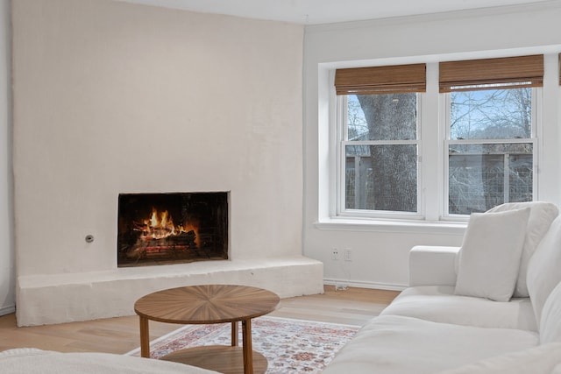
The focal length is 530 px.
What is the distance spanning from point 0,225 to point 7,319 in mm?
680

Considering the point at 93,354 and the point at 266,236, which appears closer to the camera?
the point at 93,354

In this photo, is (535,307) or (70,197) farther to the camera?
(70,197)

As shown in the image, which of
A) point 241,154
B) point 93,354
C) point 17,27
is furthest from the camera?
point 241,154

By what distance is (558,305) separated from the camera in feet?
4.16

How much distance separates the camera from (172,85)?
4.34 metres

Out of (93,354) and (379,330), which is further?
(379,330)

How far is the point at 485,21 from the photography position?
14.0 ft

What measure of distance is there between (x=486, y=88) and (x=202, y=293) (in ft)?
10.2

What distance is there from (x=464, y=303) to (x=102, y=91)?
3.06m

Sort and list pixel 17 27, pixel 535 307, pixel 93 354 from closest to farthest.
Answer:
pixel 93 354 → pixel 535 307 → pixel 17 27

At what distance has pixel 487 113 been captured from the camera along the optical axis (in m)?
4.62

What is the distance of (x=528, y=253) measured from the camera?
8.52 ft

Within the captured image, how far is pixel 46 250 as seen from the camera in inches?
157

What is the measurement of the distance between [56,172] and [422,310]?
9.56ft

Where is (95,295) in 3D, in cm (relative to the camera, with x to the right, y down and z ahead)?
(-133, 78, 382)

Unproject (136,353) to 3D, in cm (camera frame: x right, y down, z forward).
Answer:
(-84, 96, 307)

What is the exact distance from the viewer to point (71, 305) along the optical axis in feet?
12.3

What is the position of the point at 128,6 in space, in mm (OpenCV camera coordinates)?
(-1201, -1426, 4191)

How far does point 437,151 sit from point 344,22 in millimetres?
1406

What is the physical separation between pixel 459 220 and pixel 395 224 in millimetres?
581

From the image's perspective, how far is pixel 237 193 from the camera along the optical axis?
4.58m

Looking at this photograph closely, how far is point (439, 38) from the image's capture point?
4406mm
